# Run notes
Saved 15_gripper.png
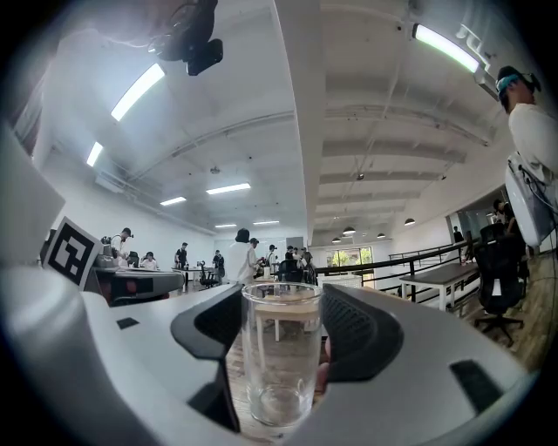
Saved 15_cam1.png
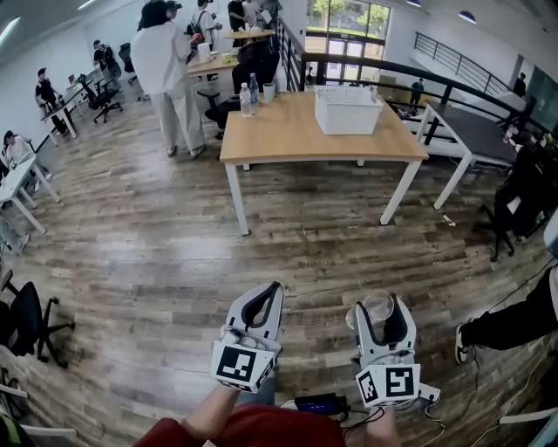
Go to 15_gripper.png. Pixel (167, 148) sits 2.1 m from the camera.
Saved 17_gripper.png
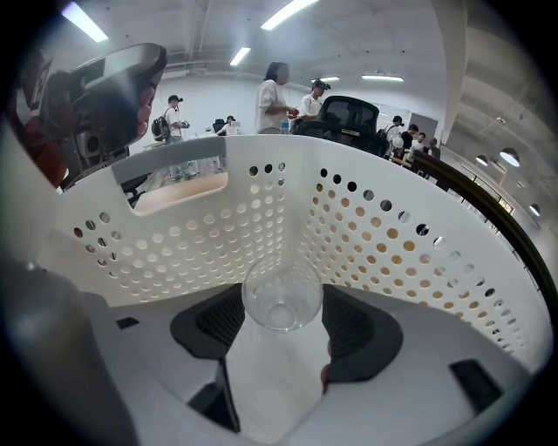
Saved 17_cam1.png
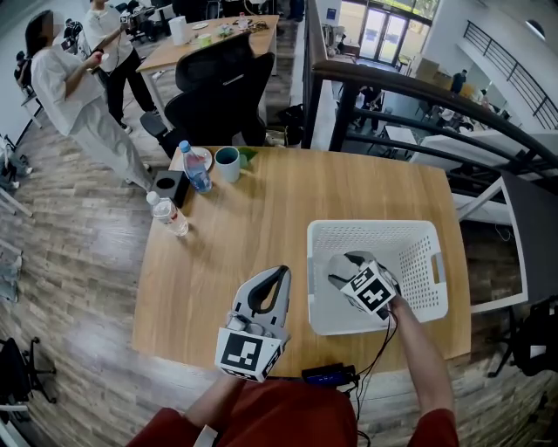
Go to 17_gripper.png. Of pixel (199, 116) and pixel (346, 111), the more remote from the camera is pixel (199, 116).
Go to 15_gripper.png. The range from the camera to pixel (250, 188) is 4.6 m.
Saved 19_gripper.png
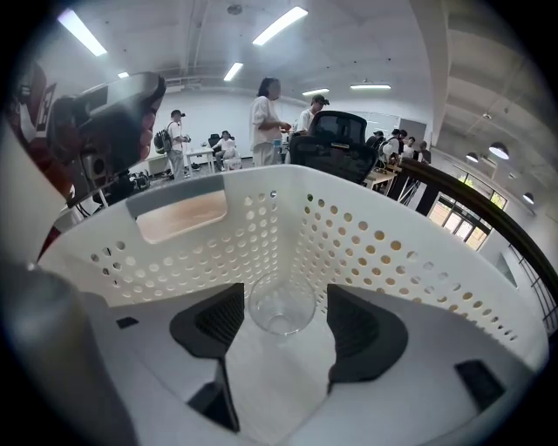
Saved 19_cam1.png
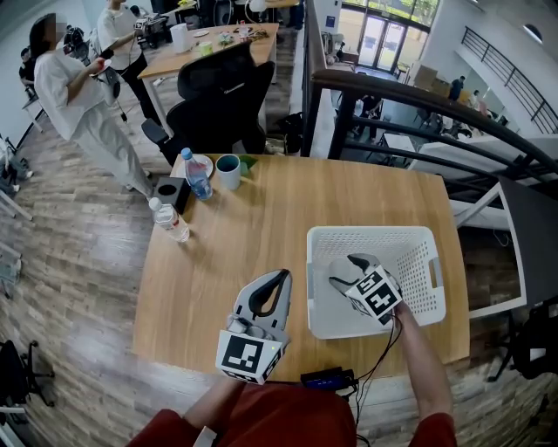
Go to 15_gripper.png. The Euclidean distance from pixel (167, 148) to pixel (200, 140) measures 0.8 m.
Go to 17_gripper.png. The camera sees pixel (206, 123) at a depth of 3.7 m.
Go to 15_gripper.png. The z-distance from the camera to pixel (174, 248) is 4.9 m.
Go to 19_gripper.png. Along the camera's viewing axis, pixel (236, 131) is 4.5 m out.
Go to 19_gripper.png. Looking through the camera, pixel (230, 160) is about 0.4 m away.
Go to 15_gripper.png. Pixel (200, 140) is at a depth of 2.3 m.
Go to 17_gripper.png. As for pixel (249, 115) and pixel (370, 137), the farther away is pixel (249, 115).
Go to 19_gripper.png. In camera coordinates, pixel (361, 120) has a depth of 0.5 m.
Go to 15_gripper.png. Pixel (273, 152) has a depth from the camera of 3.0 m.
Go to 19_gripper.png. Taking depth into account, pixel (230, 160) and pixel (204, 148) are 3.1 m apart.
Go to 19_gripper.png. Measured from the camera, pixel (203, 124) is 3.7 m away.
